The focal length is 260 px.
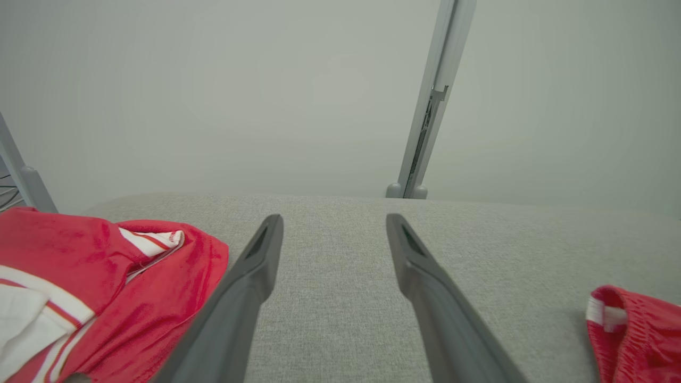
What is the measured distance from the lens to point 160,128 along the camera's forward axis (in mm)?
607

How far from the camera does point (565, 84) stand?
612 millimetres

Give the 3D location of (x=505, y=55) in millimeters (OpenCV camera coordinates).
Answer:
(371, -333, 574)

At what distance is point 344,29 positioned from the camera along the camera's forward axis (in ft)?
1.76

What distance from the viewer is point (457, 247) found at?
0.30 m

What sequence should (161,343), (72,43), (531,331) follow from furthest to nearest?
(72,43)
(531,331)
(161,343)

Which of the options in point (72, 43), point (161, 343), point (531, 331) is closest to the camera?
point (161, 343)

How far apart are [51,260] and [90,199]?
687 mm

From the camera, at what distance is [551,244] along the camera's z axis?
1.053 ft

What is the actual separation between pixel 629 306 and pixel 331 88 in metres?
0.58

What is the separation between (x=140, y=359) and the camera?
0.494 ft

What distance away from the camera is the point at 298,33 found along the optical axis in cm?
53.4

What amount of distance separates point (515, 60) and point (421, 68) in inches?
8.51

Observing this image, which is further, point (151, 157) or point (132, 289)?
point (151, 157)

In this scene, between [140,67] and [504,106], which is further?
[504,106]

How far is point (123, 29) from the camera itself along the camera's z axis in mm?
499

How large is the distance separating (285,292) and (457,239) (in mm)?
209

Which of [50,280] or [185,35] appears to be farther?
[185,35]

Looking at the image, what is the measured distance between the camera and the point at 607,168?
2.453 ft

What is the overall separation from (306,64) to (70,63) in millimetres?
500

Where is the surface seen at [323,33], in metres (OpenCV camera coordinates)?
(-0.035, -0.354, 0.538)

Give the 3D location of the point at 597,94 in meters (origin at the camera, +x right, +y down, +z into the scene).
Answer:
(0.651, -0.276, 0.629)

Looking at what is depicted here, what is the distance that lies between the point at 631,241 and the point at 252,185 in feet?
2.47
